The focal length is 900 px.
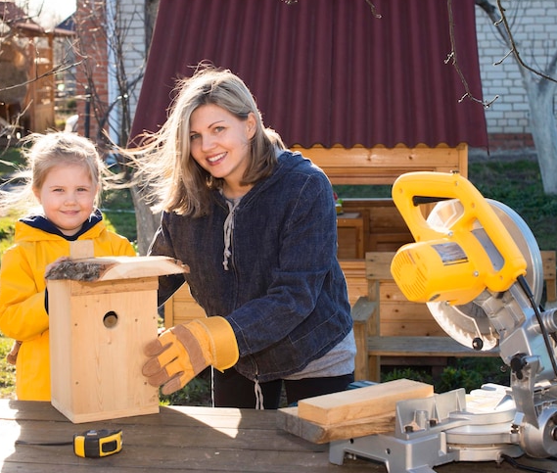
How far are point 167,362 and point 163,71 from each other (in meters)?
3.92

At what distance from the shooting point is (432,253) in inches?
90.6

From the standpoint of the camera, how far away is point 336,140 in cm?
581

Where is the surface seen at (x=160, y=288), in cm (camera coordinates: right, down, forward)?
(-43, 19, 328)

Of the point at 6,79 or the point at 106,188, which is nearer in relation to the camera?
the point at 106,188

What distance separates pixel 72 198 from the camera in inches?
131

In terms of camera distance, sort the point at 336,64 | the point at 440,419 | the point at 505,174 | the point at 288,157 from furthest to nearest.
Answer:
1. the point at 505,174
2. the point at 336,64
3. the point at 288,157
4. the point at 440,419

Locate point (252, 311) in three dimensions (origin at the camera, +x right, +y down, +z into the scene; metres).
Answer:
(-0.08, 0.23, 2.80)

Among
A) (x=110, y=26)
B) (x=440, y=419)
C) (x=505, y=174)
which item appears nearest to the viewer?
(x=440, y=419)

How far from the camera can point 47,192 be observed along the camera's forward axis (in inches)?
131

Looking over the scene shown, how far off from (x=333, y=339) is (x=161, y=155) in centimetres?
99

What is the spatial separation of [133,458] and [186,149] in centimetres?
114

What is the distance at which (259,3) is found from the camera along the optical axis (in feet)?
21.2

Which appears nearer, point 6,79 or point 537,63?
point 537,63

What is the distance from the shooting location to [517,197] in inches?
507

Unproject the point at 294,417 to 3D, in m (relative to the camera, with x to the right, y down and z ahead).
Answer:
(0.04, 0.48, 2.41)

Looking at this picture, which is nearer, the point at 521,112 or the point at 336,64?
the point at 336,64

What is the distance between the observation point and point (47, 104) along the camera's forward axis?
20970 mm

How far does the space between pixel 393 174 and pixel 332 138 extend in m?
0.54

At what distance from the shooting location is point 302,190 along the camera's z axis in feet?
9.99

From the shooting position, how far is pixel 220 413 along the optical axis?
9.10ft

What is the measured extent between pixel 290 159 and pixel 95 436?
1252mm

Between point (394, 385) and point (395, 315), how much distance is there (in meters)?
3.91
